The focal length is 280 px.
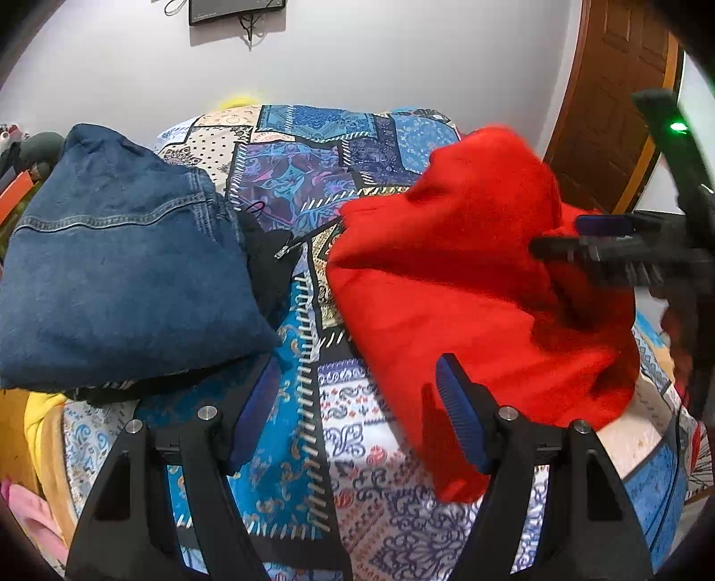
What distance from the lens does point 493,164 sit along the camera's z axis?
15.3cm

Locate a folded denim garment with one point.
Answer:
(121,268)

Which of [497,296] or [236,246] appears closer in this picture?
[497,296]

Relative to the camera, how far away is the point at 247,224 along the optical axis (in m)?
0.305

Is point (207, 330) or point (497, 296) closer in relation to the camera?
point (207, 330)

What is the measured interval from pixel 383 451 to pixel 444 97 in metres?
1.621

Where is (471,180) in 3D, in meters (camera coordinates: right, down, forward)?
(0.072, -0.069, 0.155)

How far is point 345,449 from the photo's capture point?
0.566 feet

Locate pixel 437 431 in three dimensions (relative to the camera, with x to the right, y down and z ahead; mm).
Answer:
(45, 80, 135)

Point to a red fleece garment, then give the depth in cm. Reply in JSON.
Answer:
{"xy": [469, 304], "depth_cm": 17.9}

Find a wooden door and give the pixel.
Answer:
(617, 112)

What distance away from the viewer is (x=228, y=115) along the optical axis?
17.10 inches

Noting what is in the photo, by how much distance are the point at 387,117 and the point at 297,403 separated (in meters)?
0.594

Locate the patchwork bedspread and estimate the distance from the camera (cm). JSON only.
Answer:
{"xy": [291, 447], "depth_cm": 18.0}

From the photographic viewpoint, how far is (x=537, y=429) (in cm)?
6.5

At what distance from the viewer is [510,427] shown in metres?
0.064

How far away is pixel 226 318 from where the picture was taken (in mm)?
156

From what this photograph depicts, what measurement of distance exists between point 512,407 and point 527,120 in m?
2.163

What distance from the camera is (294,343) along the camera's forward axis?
0.250 metres

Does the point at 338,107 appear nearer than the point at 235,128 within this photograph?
No

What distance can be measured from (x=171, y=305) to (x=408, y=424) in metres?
0.161
